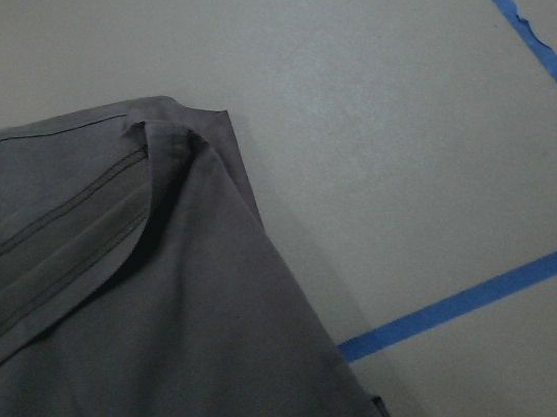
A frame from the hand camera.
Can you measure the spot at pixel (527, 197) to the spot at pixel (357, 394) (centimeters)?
13.2 cm
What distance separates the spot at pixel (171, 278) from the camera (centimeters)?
26.1 cm
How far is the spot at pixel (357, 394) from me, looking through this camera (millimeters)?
229 mm
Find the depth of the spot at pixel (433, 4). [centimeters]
29.9 cm
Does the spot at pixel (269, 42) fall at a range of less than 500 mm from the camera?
yes
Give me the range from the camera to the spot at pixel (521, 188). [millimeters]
252 mm
